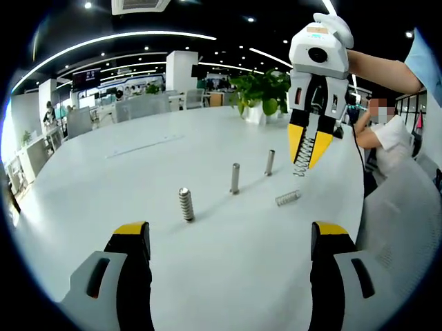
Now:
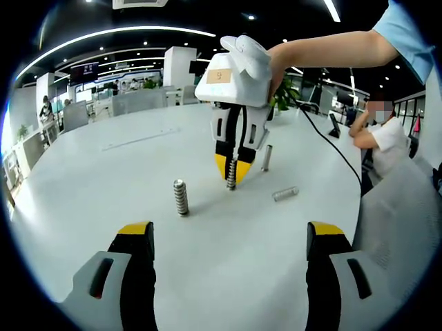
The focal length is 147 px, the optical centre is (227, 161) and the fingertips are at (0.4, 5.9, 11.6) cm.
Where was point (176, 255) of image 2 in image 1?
[181, 259]
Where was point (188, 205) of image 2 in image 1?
[193, 212]
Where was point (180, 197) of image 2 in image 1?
[185, 204]
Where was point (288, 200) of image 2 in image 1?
[290, 204]
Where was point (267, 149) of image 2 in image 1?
[270, 154]
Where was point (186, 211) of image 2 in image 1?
[192, 217]
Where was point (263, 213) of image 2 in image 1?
[266, 217]
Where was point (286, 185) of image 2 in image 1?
[289, 189]
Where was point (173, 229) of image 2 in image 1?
[179, 235]
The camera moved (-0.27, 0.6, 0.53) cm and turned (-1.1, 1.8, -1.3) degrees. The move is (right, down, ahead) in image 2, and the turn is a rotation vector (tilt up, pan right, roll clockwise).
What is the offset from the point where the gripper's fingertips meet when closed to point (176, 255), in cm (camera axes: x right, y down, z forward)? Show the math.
Match in image 1: (181, 259)
Lens distortion: too large to triangulate
Depth by eye ≈ 13.7 cm
Right of the camera ≈ -5.9 cm
Down from the camera ≈ 11.0 cm
Offset = (right, down, depth) − fingertips = (-5.9, 11.0, 13.7) − (0.4, 5.9, 11.6) = (-6.3, 5.1, 2.1) cm
Between the fingers? no
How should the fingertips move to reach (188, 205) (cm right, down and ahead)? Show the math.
Match in image 1: (193, 212)
Lens distortion: small
Without the rotation = (193, 212) rotated by (1.1, -1.8, 1.3) degrees = (187, 208)
Shift in y = 208 − 205 = 3 px, too small to triangulate
Depth by eye ≈ 19.3 cm
Right of the camera ≈ -5.4 cm
Down from the camera ≈ 6.2 cm
Offset = (right, down, depth) − fingertips = (-5.4, 6.2, 19.3) − (0.4, 5.9, 11.6) = (-5.8, 0.3, 7.7) cm
Between the fingers? no
